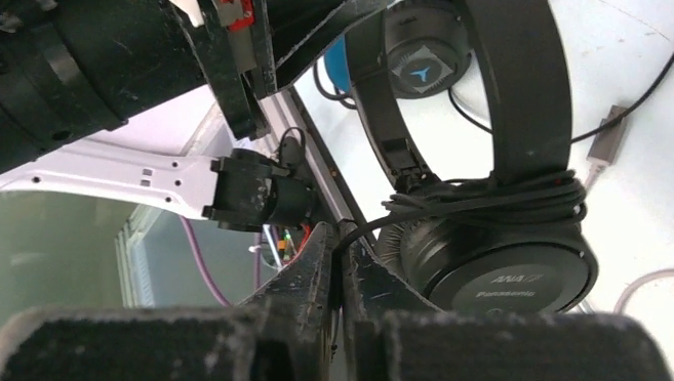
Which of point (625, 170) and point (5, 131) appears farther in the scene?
point (625, 170)

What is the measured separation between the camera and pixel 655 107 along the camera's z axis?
323 millimetres

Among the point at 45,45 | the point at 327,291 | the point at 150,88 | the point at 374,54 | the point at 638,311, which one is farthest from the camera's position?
the point at 638,311

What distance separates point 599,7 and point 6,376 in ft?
1.447

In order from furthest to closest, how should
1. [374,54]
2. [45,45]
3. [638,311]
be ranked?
[638,311] → [374,54] → [45,45]

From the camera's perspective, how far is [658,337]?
0.304 meters

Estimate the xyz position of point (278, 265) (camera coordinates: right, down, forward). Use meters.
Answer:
(-0.078, 0.100, 0.591)

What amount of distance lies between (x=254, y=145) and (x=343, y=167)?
18.7 centimetres

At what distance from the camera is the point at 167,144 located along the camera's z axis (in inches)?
32.07

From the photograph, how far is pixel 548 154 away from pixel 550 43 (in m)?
0.036

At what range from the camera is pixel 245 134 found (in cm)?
18.1

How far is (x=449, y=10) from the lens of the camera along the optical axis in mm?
385

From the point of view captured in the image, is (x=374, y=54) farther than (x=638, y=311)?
No

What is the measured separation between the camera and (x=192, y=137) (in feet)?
2.682

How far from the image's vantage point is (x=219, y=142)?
755mm

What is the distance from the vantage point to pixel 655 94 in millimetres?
325

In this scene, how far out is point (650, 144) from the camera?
32.2 cm

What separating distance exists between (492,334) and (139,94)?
14.3 cm

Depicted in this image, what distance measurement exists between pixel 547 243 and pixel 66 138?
170mm

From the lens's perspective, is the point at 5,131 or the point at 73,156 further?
the point at 73,156

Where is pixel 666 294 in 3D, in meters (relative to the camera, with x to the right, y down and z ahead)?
(0.228, 0.072, 0.304)

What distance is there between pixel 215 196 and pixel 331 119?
0.620ft

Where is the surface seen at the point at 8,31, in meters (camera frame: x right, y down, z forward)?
(-0.091, -0.044, 0.120)
